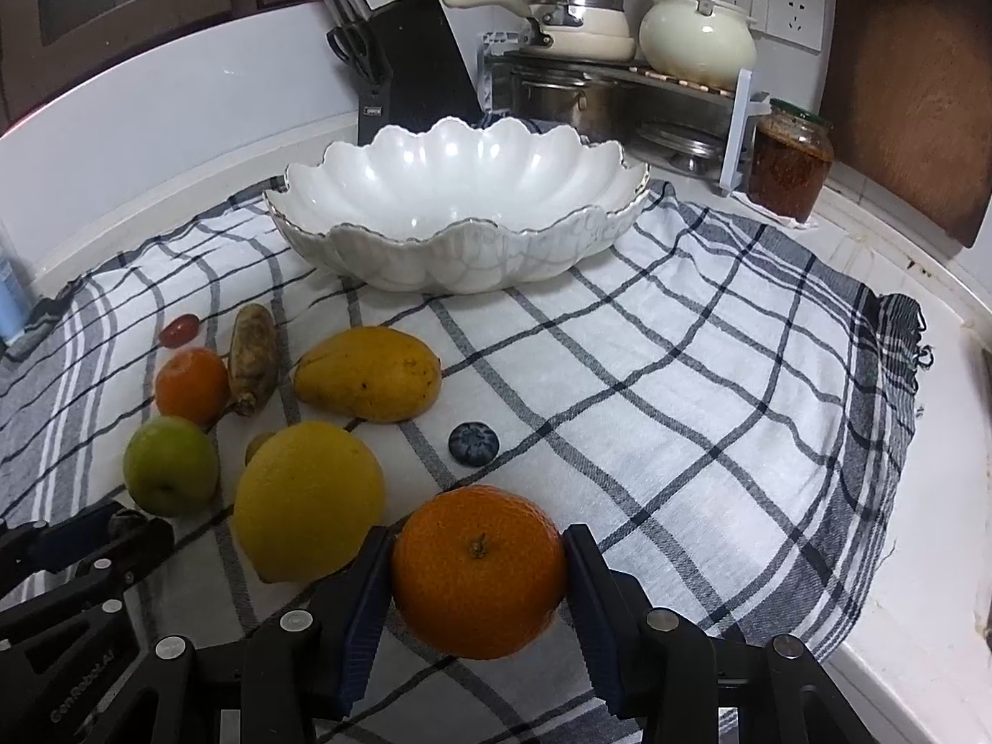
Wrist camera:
(1) Is the list [the lemon located at 309,494, the blueberry located at 472,442] already sorted by image x from smallest to largest, with x growing rightward?
Solution: Yes.
(2) If a tracker's offset is estimated x minus true x (rightward positive), and it put the estimate on the lemon located at 309,494 when the truth was the blueberry located at 472,442, is the offset positive or negative?
Solution: Negative.
